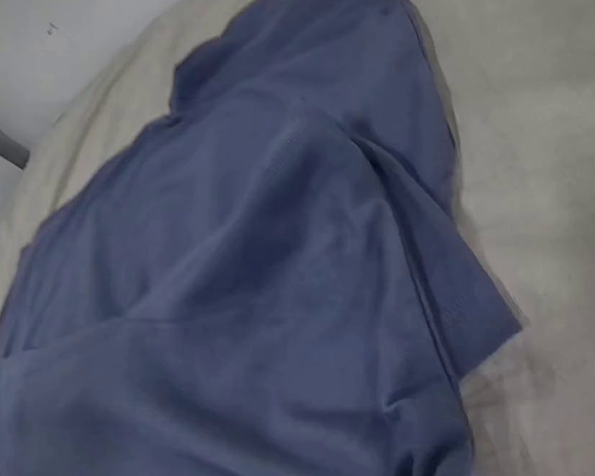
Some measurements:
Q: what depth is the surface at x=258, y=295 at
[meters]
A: Roughly 0.193 meters.
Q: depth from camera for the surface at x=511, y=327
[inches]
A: Its depth is about 4.5 inches.
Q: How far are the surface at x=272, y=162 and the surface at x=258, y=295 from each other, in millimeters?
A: Just about 62 millimeters.
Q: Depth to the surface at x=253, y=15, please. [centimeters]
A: Its depth is about 34.6 centimeters.
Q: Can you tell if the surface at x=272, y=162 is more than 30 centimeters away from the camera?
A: no
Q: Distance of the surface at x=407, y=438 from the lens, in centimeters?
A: Roughly 11.2 centimeters from the viewpoint.
